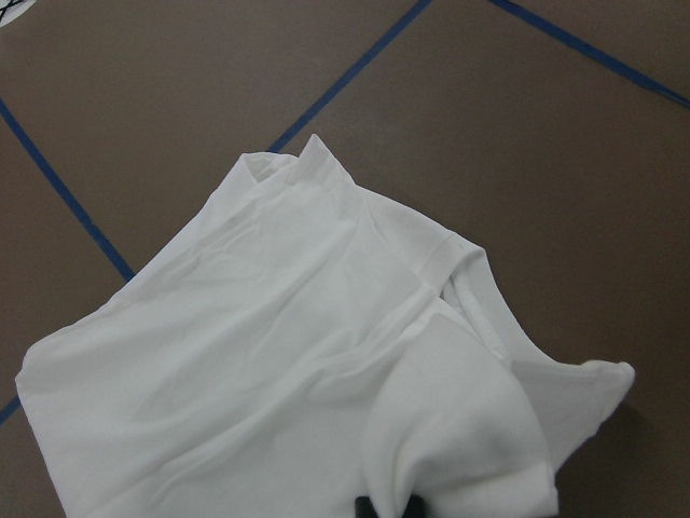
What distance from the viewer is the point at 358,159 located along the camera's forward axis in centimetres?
41.3

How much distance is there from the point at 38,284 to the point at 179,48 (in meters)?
0.268

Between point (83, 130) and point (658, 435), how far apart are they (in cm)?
55.3

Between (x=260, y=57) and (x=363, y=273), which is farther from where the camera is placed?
(x=260, y=57)

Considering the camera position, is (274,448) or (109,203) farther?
(109,203)

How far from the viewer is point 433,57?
1.399 ft

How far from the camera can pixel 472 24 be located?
42.7 cm

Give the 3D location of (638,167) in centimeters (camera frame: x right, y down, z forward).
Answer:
(20.7, -6.3, 35.3)

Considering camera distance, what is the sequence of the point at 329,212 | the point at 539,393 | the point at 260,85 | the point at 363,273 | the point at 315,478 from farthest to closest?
1. the point at 260,85
2. the point at 329,212
3. the point at 363,273
4. the point at 315,478
5. the point at 539,393

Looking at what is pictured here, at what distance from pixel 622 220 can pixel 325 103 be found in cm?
25.6

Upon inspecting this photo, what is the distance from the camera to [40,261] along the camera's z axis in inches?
18.27

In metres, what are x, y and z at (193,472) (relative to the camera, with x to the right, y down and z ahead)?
(-0.110, 0.155, 0.360)

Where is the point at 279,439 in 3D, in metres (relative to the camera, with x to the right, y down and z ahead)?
(-0.047, 0.129, 0.352)

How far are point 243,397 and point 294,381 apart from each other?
41mm

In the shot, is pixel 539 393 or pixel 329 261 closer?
pixel 539 393

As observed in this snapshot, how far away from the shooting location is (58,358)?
41.3 cm

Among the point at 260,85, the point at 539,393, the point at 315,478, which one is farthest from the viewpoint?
the point at 260,85

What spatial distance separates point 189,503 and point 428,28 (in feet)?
1.397

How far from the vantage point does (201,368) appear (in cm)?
38.4

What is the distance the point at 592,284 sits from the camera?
0.336m

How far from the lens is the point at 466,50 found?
0.420 metres

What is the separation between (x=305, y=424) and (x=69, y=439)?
0.646 feet

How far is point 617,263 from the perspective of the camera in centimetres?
33.6
